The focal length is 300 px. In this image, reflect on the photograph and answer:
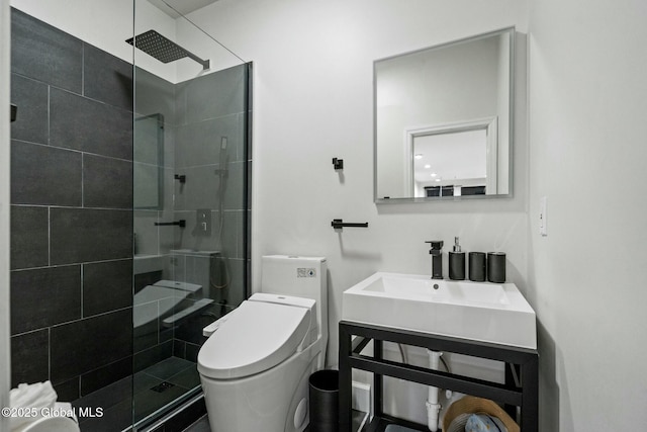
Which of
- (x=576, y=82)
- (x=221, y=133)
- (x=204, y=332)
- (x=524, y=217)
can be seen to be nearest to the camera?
(x=576, y=82)

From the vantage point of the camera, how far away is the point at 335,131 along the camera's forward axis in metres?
1.71

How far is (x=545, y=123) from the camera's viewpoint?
3.33ft

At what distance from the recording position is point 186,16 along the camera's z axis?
7.36ft

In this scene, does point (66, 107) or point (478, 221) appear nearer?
point (478, 221)

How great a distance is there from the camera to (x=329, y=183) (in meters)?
1.73

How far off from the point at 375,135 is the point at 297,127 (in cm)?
51

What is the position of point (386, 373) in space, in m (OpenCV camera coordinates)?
(0.23, 0.57, 1.07)

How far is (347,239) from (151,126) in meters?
1.16

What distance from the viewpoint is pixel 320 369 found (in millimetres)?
1631

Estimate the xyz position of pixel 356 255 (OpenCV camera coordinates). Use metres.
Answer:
(0.18, 0.22, 1.64)

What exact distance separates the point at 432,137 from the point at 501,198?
431 mm

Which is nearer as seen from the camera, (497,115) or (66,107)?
(497,115)

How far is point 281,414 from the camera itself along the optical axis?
131cm

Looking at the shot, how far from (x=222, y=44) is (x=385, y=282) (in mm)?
1957

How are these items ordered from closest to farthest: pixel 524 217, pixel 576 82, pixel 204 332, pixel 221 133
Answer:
1. pixel 576 82
2. pixel 524 217
3. pixel 204 332
4. pixel 221 133

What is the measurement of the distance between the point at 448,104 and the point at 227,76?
1.36 metres

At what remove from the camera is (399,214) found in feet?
5.06

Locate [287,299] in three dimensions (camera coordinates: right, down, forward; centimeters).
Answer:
(-19, 46, 162)

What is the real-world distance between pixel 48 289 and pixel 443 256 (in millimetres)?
2108

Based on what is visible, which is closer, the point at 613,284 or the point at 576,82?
the point at 613,284

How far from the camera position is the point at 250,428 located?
3.97 ft

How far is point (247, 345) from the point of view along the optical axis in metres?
1.30
